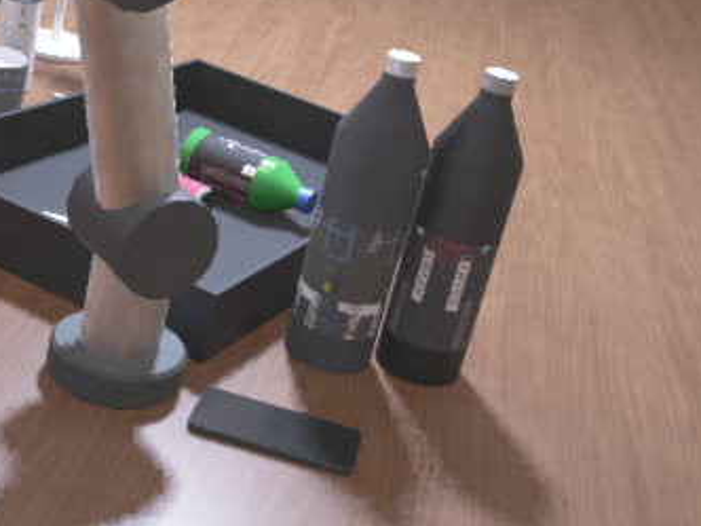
How far is the surface at [140, 324] to the bottle @ [360, 224] (metres)? Answer: approx 0.23m
The bottle @ [360, 224] is how far from the camera (metres)? Answer: Somewhere near 1.25m.
how far away is the phone @ [275, 431] from the camera in this shot
I need it in metres. Answer: It's roughly 1.18m from the lens.
